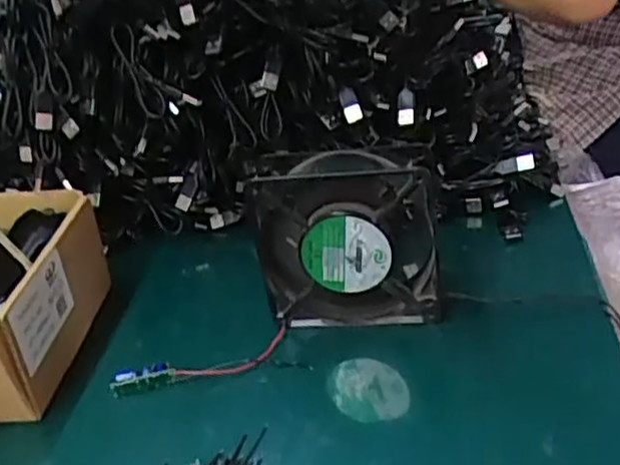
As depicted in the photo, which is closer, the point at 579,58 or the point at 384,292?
the point at 384,292

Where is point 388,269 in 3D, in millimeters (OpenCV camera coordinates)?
(52, 24, 463)

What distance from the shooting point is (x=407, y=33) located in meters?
0.548

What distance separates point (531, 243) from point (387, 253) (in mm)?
156

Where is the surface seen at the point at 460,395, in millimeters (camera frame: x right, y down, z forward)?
(92, 100, 426)

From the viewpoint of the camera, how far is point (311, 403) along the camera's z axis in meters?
0.440

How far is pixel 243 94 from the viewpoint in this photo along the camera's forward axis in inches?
22.51

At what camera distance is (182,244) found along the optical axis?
0.618 m

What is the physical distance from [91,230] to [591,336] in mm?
374

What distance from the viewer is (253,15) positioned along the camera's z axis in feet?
1.631

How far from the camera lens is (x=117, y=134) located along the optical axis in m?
0.587

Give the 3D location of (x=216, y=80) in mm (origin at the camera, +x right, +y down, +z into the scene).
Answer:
(-74, -121, 561)

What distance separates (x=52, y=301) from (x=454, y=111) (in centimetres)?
35.6

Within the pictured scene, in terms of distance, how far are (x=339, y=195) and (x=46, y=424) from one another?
23.9 centimetres

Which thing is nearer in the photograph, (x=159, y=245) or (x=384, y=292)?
(x=384, y=292)

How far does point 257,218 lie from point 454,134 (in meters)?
0.233

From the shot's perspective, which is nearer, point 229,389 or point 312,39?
point 229,389

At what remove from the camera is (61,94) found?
0.558 meters

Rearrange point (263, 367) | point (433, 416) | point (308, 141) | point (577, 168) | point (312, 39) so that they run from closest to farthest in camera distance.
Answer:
1. point (433, 416)
2. point (263, 367)
3. point (312, 39)
4. point (308, 141)
5. point (577, 168)

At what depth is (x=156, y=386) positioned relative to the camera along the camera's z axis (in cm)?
46.9

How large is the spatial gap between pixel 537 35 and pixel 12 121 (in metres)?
0.820

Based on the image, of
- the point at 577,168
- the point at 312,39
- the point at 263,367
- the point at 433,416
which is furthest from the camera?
the point at 577,168

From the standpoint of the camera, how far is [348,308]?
0.499 meters
